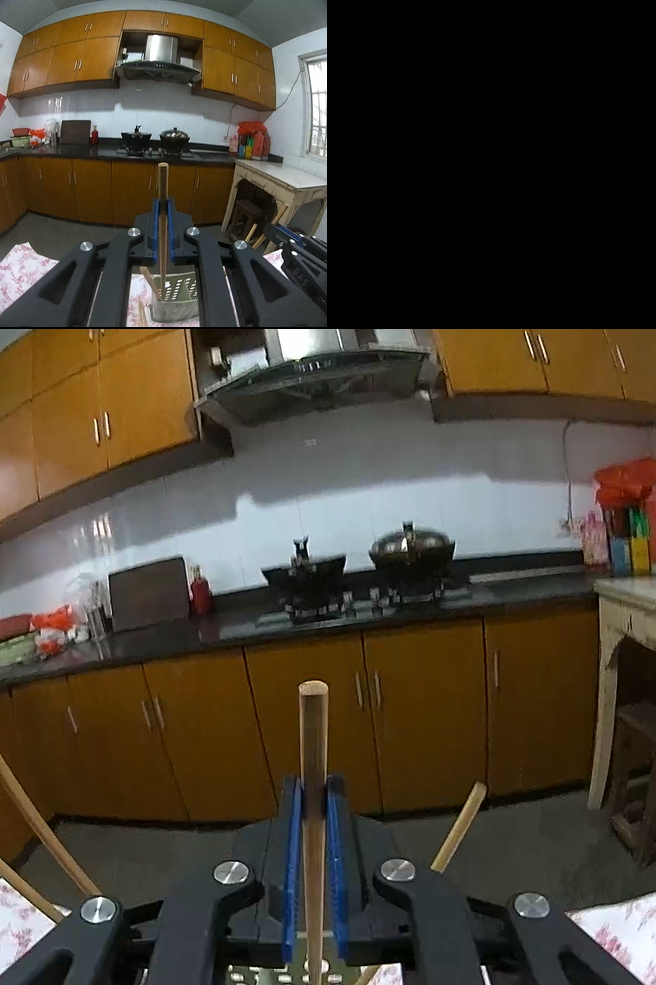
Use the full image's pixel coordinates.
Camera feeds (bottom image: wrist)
pixel 251,396 distance to camera (m) ... 1.4
depth reading for pixel 449,581 (m) ... 1.7
pixel 443,426 vs pixel 589,781 nearer ... pixel 589,781
depth of pixel 437,707 (m) ... 1.4
distance from camera to pixel 492,370 (m) ... 1.2
depth of pixel 239,779 (m) ... 1.5
